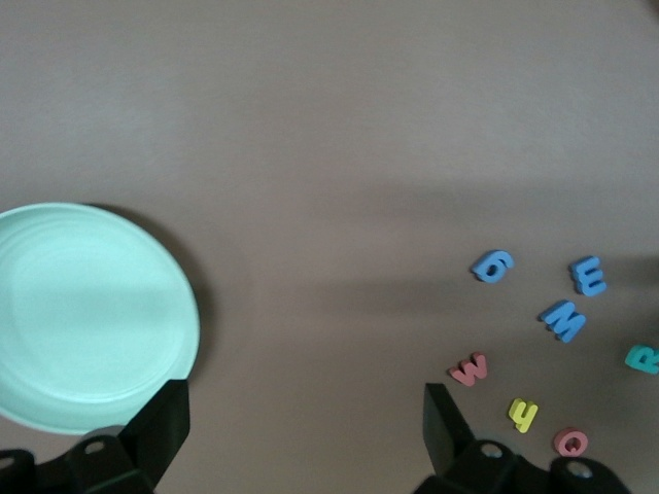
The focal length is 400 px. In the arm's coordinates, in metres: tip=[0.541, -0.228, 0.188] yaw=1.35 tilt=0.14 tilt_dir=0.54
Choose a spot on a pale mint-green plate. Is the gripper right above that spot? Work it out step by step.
Pale mint-green plate: at (99, 318)
Spot straight below the gripper: (299, 280)
Error right in the picture ≈ -0.174 m
Error up in the picture ≈ -0.025 m
Picture right, in the arm's axes = (cos(yaw), sin(yaw)) = (cos(1.35), sin(1.35)) = (0.219, 0.976)
Picture up, in the arm's axes = (-sin(yaw), cos(yaw)) = (-0.976, 0.219)
Move = error right × picture right + error up × picture up = -0.174 × (0.219, 0.976) + (-0.025) × (-0.976, 0.219) = (-0.014, -0.175) m
Goal = tip + move = (0.541, -0.228) + (-0.014, -0.175) = (0.527, -0.403) m
Length of the move = √((-0.014)² + (-0.175)²) = 0.176 m
Lined up (within 0.02 m)? 0.176 ≥ 0.02, so no
